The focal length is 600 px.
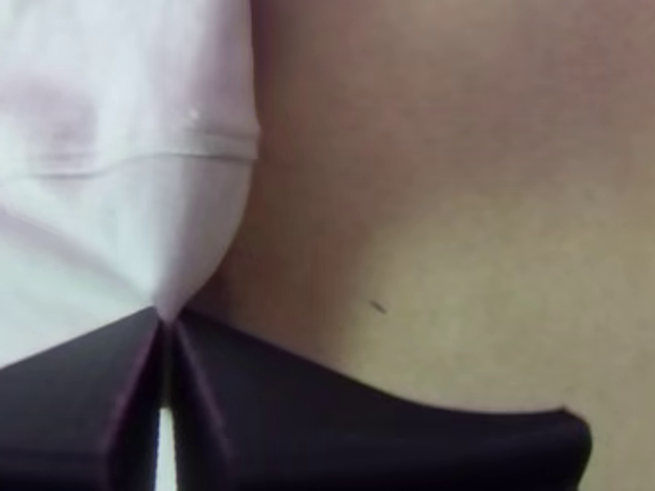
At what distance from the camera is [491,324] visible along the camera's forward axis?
12.9cm

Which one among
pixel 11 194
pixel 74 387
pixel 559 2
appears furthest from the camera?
pixel 11 194

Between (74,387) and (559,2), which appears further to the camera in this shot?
(559,2)

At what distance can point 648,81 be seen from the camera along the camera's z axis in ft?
0.368

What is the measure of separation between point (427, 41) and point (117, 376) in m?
0.089

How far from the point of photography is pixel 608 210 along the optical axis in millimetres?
119

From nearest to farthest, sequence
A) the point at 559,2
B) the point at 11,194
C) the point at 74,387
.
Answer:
the point at 74,387, the point at 559,2, the point at 11,194

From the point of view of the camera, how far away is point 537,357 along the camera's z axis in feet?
0.422

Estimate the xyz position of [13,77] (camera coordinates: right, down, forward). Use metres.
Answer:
(-0.080, -0.043, 0.136)

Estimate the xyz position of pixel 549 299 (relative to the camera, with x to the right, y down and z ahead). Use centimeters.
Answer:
(4.9, 1.3, 12.6)

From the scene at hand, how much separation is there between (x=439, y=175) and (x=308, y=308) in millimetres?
41

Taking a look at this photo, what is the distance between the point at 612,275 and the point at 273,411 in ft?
0.304

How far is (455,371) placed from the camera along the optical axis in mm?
133

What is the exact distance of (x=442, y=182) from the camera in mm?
125

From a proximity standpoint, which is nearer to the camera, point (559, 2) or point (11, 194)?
point (559, 2)

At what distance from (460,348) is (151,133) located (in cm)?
8.2

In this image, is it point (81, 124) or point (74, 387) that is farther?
point (81, 124)

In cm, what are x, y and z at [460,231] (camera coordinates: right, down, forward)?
(2.8, -0.2, 12.6)

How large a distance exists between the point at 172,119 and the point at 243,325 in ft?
0.163

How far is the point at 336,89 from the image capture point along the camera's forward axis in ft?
0.407

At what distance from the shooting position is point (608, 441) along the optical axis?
129mm

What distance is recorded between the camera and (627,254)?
120mm

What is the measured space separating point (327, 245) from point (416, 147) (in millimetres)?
28
